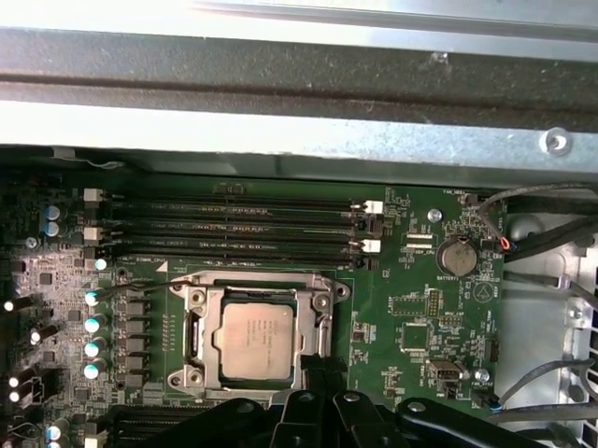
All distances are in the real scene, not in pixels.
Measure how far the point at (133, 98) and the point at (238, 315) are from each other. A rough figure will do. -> 160 mm
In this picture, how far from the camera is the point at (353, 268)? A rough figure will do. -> 213 mm
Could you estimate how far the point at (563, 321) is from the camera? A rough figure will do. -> 235 mm
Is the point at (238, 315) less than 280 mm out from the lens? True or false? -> True
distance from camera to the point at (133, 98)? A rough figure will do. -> 61 mm
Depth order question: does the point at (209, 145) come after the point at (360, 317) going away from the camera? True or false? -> False
